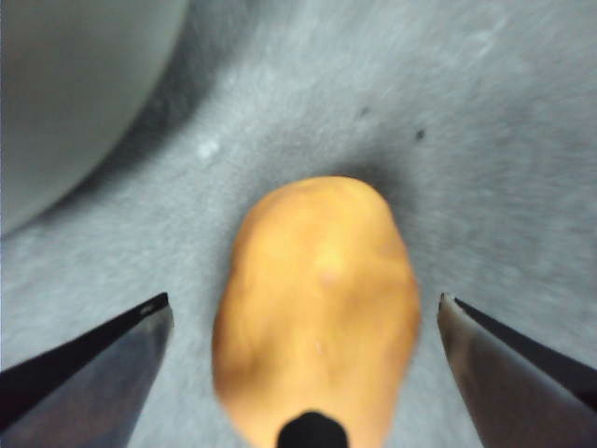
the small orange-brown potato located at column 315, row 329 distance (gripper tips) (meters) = 0.030
